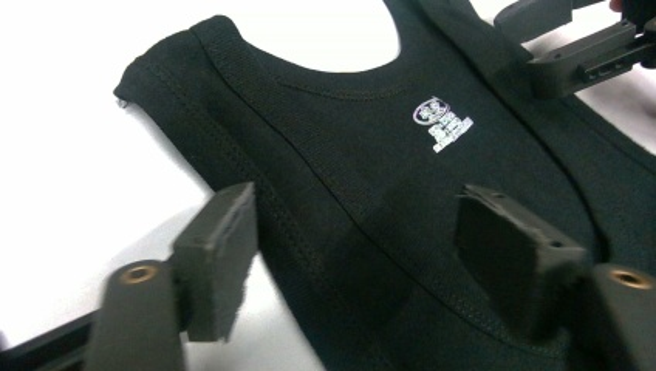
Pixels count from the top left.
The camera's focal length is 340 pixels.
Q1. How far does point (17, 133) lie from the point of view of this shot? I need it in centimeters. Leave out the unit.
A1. 10.4

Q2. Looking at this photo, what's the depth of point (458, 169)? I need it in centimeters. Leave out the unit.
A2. 14.6

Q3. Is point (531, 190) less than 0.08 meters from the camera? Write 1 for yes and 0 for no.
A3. 0

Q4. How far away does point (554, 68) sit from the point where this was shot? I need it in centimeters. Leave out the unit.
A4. 17.1

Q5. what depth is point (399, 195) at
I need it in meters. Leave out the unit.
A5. 0.131

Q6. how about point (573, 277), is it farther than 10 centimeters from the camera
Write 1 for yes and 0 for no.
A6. 0

